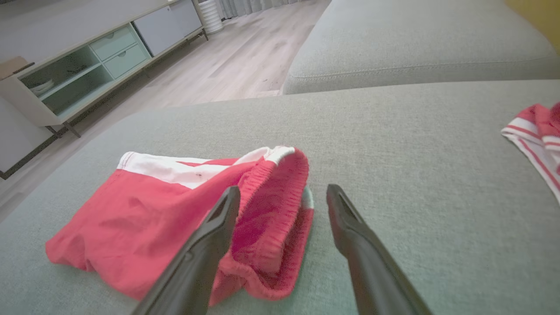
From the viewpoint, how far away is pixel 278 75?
1.377 metres

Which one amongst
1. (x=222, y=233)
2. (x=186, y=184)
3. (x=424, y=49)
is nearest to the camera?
(x=222, y=233)

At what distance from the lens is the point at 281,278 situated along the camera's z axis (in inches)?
5.84

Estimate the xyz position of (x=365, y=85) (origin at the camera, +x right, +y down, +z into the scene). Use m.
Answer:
(0.183, -0.194, 0.462)

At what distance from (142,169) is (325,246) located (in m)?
0.255

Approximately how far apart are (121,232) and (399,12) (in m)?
0.744

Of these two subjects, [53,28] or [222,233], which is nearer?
[222,233]

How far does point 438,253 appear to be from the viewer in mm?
146

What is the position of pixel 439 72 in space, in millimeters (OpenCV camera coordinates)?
(304, -197, 402)

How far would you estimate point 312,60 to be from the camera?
0.517m

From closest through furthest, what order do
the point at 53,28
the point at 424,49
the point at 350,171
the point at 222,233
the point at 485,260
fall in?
1. the point at 222,233
2. the point at 485,260
3. the point at 350,171
4. the point at 424,49
5. the point at 53,28

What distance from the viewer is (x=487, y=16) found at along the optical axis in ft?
1.445

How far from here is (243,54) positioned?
1891 mm

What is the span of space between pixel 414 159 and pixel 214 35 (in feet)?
10.913

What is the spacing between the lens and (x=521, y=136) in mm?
185

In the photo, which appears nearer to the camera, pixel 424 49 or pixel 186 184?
pixel 186 184

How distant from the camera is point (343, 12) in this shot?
0.678 m

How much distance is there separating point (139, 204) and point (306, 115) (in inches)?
9.09

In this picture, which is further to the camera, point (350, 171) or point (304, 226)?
point (350, 171)

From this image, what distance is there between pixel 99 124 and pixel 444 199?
7.048 feet

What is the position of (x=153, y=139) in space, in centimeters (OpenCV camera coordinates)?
(-22.4, -6.4, 37.8)

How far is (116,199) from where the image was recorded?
0.258m

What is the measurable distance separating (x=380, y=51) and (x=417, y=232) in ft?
1.446
